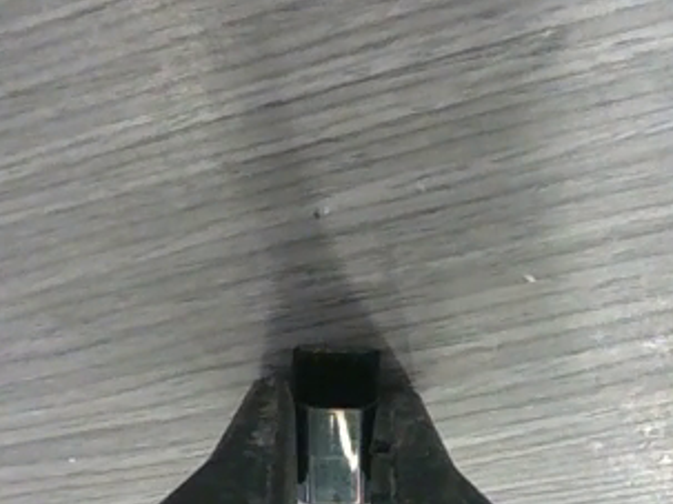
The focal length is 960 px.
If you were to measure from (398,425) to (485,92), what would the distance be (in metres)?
0.042

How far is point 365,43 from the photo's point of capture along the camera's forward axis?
11.1 cm

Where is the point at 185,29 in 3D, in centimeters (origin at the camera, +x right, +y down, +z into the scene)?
(-1.7, -2.5, 11.1)

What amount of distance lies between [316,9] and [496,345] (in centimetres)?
5.7

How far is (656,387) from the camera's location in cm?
14.3

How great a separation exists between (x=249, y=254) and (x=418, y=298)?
24 mm

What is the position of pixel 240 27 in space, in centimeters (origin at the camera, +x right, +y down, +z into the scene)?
(-1.1, -2.5, 11.1)

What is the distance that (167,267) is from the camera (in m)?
0.134

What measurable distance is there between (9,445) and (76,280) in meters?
0.042

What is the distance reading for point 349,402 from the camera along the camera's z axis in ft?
0.465

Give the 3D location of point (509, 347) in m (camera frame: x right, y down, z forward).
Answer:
(0.025, 0.014, 0.140)

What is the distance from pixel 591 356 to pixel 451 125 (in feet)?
0.147

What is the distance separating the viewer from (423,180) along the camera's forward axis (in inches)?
4.81

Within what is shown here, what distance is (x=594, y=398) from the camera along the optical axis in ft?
0.477

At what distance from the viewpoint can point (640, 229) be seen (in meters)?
0.125

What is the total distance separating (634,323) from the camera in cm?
13.5

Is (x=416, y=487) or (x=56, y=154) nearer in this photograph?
(x=416, y=487)

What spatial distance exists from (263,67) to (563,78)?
35mm

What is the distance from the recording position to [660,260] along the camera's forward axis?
0.128 meters
